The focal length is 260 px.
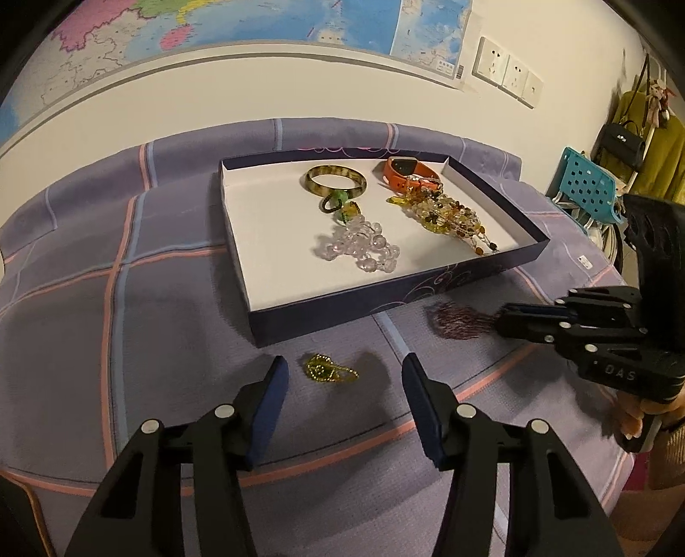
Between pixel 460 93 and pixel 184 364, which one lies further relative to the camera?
pixel 460 93

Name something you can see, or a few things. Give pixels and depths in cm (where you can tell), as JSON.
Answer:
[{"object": "bangle", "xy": [336, 180]}, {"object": "orange watch", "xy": [407, 172]}, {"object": "small gold-green chain", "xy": [328, 371]}, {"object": "teal chair", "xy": [587, 184]}, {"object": "tray", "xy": [385, 296], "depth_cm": 14.6}, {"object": "bracelet", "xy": [458, 324]}]

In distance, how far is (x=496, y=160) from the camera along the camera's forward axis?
45.2cm

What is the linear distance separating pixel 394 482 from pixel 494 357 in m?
0.104

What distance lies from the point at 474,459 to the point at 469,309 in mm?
139

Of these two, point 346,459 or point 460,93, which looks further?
point 460,93

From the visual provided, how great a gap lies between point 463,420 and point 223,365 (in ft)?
0.368

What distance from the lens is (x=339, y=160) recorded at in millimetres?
262

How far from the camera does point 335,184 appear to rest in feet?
0.823

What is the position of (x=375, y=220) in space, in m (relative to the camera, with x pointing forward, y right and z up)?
(0.220, 0.028, 0.065)

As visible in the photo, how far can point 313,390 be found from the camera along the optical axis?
12.3cm

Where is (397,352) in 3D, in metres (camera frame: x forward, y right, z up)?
(0.144, 0.031, -0.032)

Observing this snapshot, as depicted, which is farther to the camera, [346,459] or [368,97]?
[368,97]

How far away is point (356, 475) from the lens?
0.323 ft

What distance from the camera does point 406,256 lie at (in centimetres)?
19.7

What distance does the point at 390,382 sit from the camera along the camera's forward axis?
132 mm

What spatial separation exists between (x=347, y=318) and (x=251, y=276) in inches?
2.67

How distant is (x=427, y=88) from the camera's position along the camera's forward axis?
308 mm
